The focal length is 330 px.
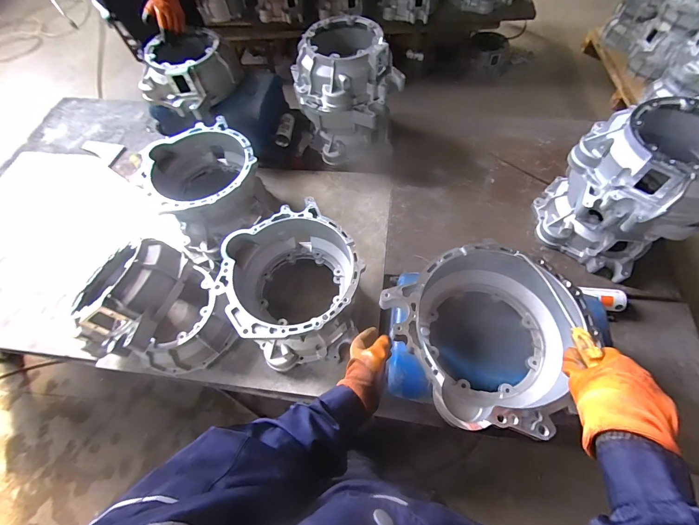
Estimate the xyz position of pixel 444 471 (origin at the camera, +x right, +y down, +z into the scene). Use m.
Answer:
(0.341, 0.747, 1.171)

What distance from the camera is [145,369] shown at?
0.949 metres

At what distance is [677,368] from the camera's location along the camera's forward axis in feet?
2.891

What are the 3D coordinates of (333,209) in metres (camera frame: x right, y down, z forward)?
(-0.060, -0.193, 1.193)

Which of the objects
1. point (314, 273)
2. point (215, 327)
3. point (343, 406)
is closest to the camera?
point (343, 406)

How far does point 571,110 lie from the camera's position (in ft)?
7.326

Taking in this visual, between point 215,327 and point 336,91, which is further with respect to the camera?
point 336,91

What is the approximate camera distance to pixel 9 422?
129.5 cm

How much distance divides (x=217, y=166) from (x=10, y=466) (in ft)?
4.561

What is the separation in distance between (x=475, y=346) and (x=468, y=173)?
0.745 metres

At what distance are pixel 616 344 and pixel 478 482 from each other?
0.672m

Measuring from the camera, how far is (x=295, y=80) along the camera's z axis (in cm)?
112.2

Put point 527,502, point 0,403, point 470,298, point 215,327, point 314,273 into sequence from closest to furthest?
point 470,298 < point 215,327 < point 314,273 < point 527,502 < point 0,403

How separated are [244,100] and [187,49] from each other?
279 mm

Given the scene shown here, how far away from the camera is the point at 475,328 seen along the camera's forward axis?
73.4cm

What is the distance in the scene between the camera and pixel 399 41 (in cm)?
236.0

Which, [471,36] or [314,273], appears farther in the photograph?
[471,36]

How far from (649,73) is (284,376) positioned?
2640 millimetres

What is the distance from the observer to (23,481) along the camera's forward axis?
1224 millimetres

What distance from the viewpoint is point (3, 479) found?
122.4cm

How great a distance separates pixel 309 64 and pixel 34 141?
1256mm

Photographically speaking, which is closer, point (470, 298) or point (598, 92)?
point (470, 298)

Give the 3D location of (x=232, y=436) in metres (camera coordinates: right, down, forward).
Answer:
(-0.120, 0.178, 0.336)
